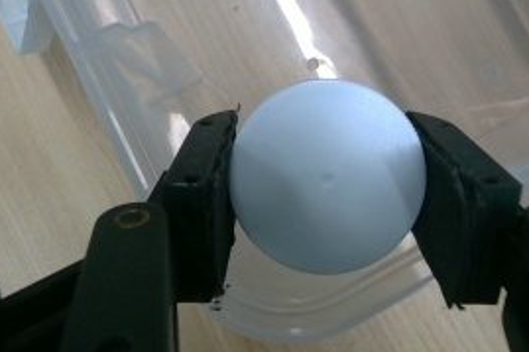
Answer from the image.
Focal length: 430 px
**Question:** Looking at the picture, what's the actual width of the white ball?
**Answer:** Approximately 3.9 cm

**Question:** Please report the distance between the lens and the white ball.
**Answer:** Approximately 8.4 cm

